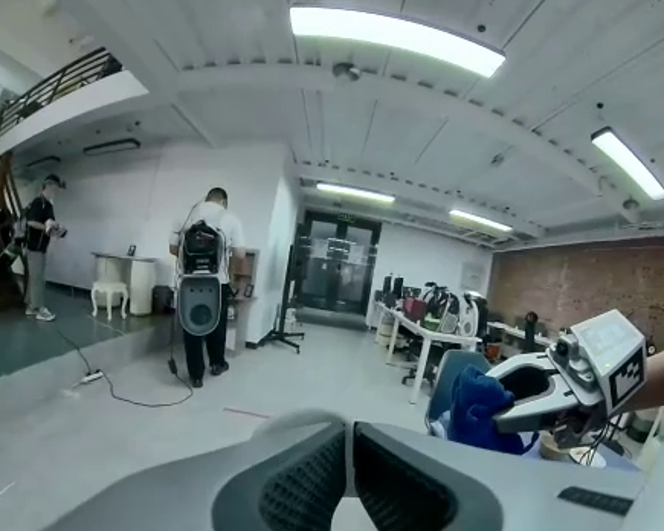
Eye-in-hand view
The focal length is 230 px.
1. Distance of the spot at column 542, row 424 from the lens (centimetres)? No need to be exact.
14 centimetres, roughly.
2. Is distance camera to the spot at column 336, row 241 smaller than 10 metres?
Yes
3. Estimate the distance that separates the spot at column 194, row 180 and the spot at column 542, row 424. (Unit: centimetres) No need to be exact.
They're about 403 centimetres apart.
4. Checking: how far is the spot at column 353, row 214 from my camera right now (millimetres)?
5150 millimetres.
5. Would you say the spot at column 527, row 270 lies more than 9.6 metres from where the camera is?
No
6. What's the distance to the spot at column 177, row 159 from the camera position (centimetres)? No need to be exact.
Roughly 320 centimetres.
